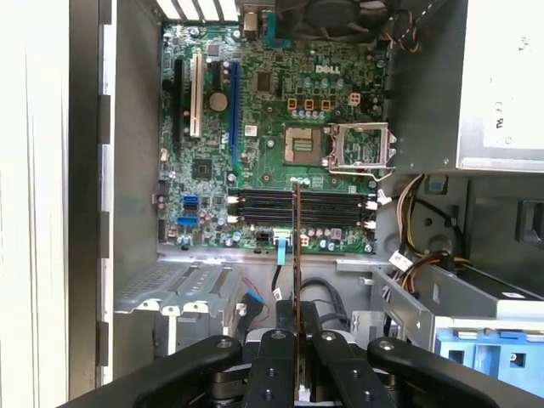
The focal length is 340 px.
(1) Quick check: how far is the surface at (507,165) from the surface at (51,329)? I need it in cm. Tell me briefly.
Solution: About 49.8 cm.
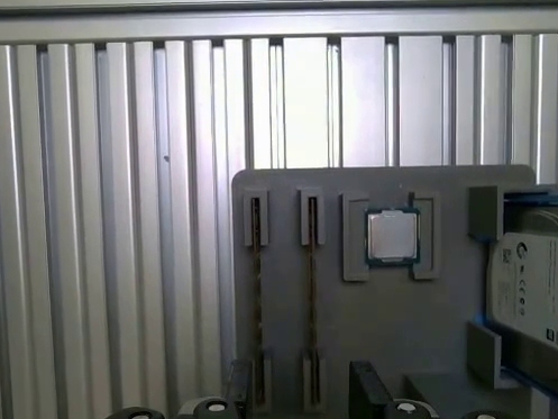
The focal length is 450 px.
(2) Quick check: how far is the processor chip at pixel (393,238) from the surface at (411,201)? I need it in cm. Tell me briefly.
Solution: About 2.8 cm.
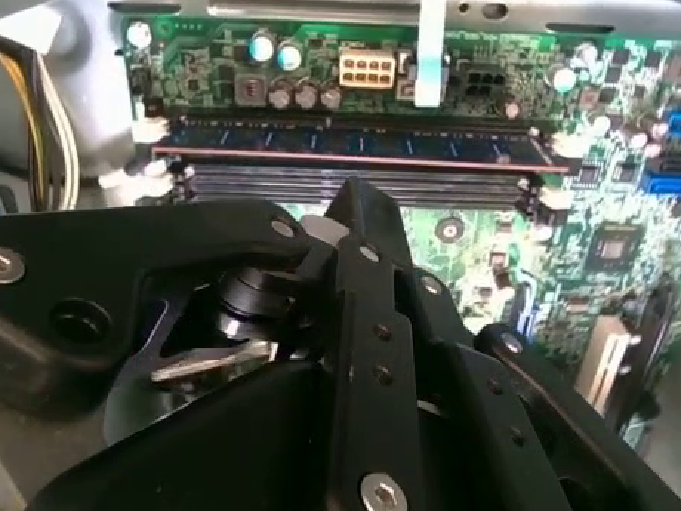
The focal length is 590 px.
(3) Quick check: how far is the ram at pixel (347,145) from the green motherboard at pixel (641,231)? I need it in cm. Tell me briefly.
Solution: About 13.6 cm.
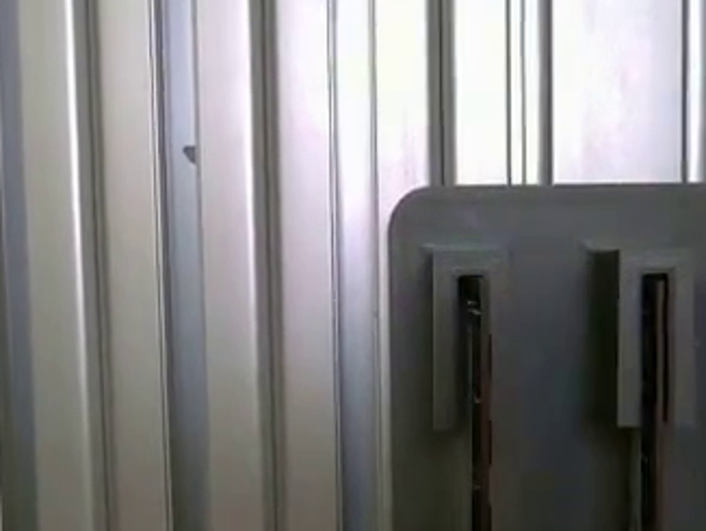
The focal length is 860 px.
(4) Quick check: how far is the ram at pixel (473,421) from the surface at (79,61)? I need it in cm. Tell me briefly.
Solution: About 11.9 cm.
